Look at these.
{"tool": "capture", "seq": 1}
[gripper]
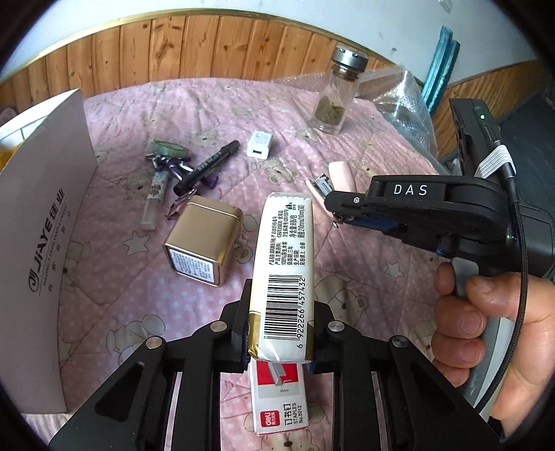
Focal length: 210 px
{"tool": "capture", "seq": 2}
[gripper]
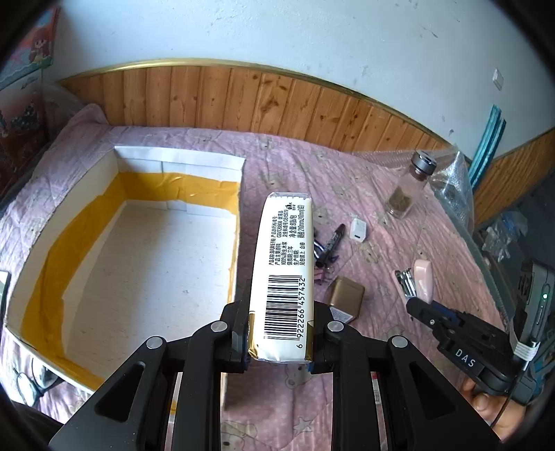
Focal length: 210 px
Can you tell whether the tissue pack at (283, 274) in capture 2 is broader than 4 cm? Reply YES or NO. NO.
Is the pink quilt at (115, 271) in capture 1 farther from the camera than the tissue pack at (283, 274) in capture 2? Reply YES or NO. YES.
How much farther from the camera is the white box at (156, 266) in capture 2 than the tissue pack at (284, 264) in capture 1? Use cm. 18.7
